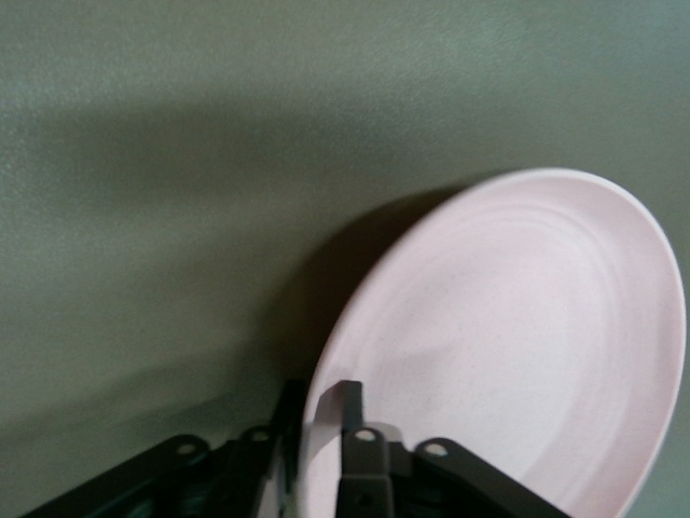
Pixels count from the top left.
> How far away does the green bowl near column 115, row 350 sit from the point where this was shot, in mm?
Can't see any green bowl
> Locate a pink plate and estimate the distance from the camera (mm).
column 507, row 345, 188 mm
